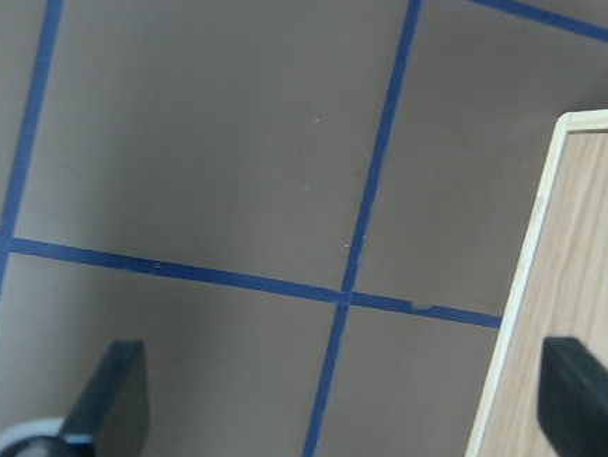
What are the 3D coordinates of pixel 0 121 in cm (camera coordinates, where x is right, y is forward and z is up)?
(-19.1, 40.8, 6.8)

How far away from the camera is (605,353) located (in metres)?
0.403

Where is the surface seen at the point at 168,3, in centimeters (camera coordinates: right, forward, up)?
(-8.8, 42.2, 14.7)

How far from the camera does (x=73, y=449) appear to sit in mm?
107

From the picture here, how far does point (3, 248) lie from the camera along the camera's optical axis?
16.45 inches

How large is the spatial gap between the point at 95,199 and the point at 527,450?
33.5 centimetres

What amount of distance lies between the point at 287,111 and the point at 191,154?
7.3cm

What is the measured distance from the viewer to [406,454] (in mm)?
507

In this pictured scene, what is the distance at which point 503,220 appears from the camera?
0.500 meters

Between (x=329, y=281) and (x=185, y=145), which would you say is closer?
(x=185, y=145)

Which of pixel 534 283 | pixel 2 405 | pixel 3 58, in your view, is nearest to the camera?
pixel 3 58

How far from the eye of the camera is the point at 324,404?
48.5 centimetres

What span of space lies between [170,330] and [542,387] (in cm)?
33.8

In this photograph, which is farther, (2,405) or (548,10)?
(548,10)

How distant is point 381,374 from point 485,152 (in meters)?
0.183

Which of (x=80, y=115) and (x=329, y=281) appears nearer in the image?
(x=80, y=115)

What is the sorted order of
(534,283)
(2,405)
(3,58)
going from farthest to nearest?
(534,283), (2,405), (3,58)

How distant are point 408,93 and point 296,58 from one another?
8.6cm

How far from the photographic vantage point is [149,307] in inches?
17.53

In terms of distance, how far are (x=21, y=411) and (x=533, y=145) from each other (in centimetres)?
40.9

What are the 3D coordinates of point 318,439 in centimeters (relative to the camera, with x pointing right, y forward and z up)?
(1.1, 48.8, -15.4)

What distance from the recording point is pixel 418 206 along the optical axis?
1.579ft

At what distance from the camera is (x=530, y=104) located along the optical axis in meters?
0.492
